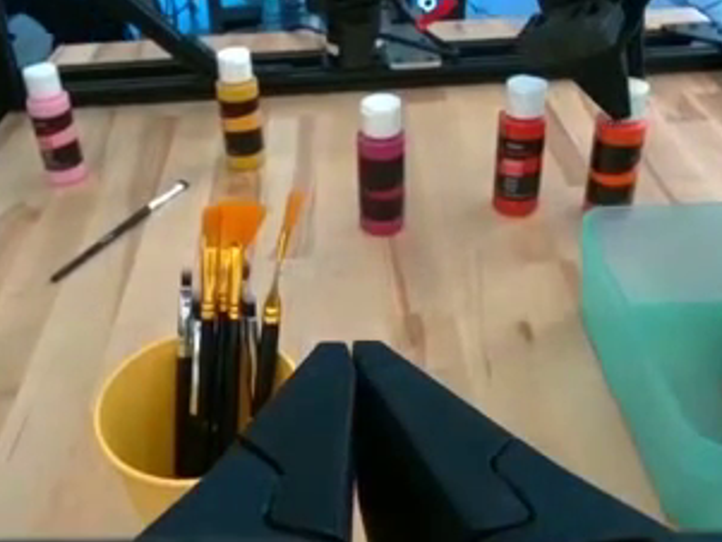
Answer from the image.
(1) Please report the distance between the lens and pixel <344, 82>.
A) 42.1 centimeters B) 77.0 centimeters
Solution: B) 77.0 centimeters
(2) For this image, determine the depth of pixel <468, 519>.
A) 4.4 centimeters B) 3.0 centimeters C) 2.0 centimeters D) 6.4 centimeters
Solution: D) 6.4 centimeters
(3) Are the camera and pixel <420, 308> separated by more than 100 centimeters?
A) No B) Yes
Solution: A) No
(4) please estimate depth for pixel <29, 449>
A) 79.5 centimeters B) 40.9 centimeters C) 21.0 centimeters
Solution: B) 40.9 centimeters
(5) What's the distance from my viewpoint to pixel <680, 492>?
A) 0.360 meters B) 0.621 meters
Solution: A) 0.360 meters
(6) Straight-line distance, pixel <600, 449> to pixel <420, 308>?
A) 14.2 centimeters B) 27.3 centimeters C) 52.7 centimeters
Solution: A) 14.2 centimeters
